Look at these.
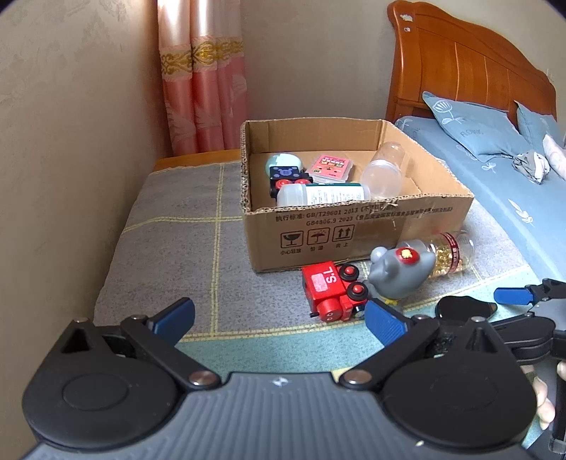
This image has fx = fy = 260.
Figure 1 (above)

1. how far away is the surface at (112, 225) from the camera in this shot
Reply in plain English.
The camera is 321 millimetres from the surface at (112, 225).
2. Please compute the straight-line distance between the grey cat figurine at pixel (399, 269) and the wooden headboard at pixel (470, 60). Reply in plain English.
~1517 millimetres
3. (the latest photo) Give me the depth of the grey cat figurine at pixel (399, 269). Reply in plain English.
The grey cat figurine at pixel (399, 269) sits about 184 millimetres away.
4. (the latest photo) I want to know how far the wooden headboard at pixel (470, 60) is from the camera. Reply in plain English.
Its depth is about 881 millimetres.
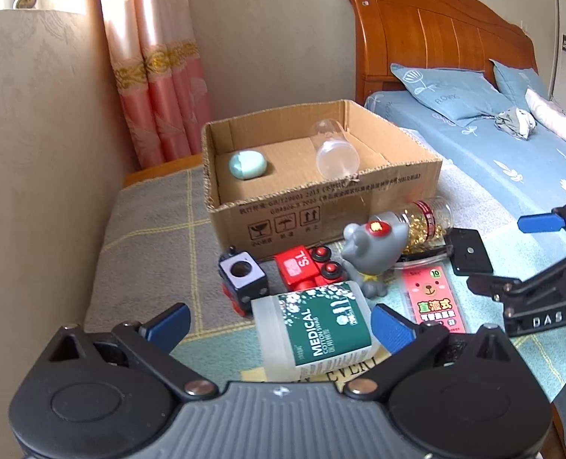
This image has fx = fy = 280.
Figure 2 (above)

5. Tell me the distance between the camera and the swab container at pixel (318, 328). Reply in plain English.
The camera is 180 millimetres from the swab container at pixel (318, 328).
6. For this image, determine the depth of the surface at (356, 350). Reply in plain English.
172 millimetres.
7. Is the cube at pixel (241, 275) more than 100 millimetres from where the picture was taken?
yep
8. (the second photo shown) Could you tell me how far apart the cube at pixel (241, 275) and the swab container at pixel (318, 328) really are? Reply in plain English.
73 millimetres or so.
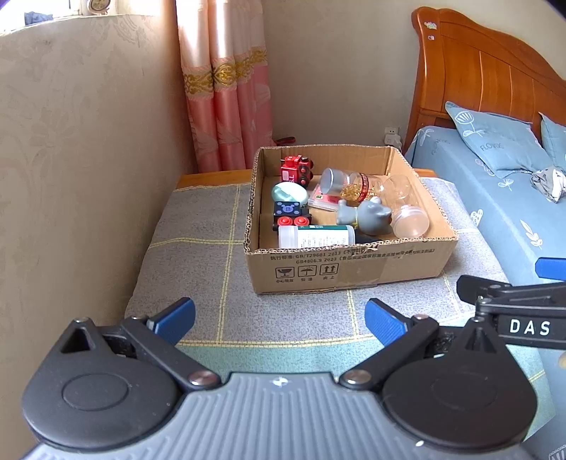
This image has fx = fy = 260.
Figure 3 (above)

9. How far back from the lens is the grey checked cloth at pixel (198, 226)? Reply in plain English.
That's 393 millimetres.
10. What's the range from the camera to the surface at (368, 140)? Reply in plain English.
1306 millimetres.
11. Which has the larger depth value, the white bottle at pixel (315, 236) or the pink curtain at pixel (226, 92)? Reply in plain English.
The pink curtain sits farther back.
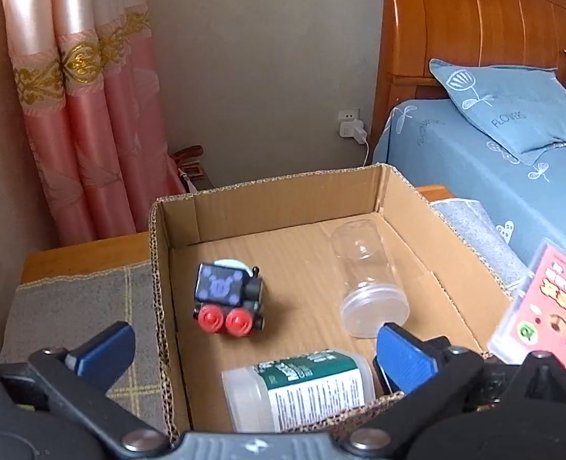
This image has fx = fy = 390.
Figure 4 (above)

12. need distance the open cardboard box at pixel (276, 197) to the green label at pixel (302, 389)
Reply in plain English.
About 228 millimetres.
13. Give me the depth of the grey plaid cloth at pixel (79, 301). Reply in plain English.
The camera is 331 millimetres from the grey plaid cloth at pixel (79, 301).
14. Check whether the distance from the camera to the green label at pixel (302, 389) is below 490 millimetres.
yep
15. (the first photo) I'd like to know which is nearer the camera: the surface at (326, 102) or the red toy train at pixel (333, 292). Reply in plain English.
Looks like the red toy train at pixel (333, 292).
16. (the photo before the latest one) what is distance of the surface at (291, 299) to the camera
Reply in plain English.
It's 313 millimetres away.
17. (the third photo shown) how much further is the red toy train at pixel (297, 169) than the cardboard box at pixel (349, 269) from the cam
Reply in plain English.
That's about 131 millimetres.
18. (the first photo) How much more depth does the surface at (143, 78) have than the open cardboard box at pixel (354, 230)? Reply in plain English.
Just about 166 millimetres.
